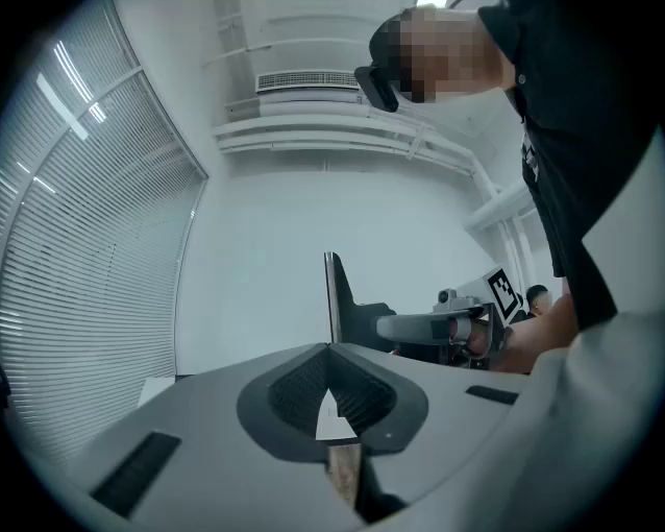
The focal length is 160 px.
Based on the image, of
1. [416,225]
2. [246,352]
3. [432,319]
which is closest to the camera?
[432,319]

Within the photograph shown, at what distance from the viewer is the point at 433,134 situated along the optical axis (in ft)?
3.79

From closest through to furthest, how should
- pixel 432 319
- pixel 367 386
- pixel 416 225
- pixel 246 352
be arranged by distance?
pixel 367 386, pixel 432 319, pixel 246 352, pixel 416 225

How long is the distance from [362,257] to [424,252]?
2.051 feet

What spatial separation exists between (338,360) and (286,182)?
1.74 m

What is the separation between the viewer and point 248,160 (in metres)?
1.57

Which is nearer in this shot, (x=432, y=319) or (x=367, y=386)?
(x=367, y=386)

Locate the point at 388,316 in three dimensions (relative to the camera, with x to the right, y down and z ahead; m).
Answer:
(0.063, 0.058, 0.169)

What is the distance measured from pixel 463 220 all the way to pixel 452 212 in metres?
0.17

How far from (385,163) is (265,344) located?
7.446 feet

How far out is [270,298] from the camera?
113.9cm

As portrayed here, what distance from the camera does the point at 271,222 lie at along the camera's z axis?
4.360ft

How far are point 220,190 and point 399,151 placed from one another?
194.8cm

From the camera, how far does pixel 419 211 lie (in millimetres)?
1498

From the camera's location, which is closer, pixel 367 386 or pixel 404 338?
pixel 367 386

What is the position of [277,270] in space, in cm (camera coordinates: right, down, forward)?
(-43.3, 3.7, 120.6)

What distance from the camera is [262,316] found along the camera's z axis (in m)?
1.10

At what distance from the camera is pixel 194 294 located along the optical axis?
1.02 m

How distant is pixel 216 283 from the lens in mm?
1134

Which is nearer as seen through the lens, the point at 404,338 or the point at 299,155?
the point at 404,338

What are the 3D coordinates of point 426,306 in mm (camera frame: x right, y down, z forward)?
(807, 344, 1208)

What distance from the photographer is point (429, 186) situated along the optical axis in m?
1.64

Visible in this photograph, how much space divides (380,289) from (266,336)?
37.55 inches
